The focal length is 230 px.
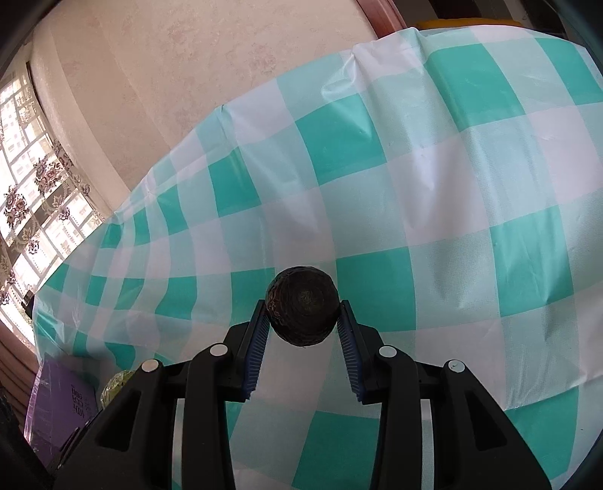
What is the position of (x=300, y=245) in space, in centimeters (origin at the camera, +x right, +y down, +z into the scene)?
(-0.2, -0.4, 18.9)

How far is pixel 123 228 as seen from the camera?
1.128 feet

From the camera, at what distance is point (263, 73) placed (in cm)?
44.4

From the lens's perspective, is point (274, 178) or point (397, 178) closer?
point (397, 178)

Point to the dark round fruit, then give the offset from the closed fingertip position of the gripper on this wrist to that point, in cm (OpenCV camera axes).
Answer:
(302,304), offset (-0.1, -1.1, -2.1)

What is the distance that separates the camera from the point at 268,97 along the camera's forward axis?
0.527 ft

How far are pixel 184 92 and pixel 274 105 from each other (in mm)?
633

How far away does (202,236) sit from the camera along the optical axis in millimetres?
241

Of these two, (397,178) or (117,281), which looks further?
(117,281)

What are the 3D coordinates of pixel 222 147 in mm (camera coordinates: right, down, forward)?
(-76, -98, 196)

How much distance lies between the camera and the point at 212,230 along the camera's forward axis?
0.765 ft

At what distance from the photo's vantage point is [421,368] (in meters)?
0.07

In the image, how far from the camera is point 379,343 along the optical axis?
0.280ft

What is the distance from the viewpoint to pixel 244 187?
200mm

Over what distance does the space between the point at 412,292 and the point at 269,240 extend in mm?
126

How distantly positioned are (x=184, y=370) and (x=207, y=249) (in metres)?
0.19

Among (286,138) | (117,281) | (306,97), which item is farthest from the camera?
(117,281)

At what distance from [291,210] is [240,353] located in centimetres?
13.1
